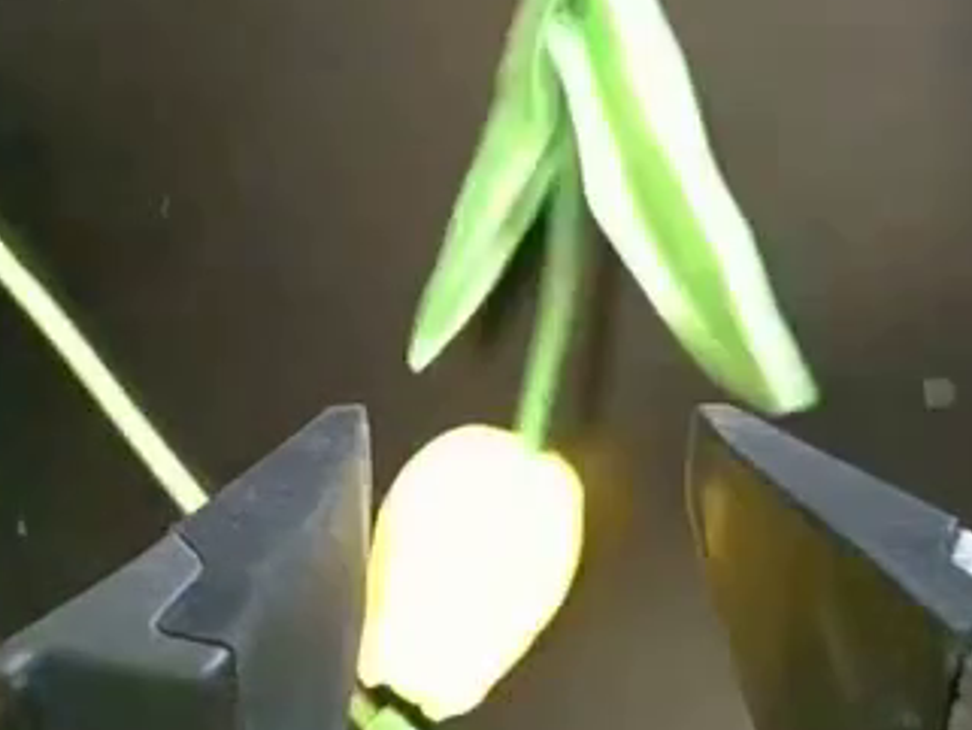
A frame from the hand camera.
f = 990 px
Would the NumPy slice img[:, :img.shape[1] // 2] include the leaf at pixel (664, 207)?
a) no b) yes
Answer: a
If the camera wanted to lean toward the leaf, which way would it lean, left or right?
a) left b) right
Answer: b
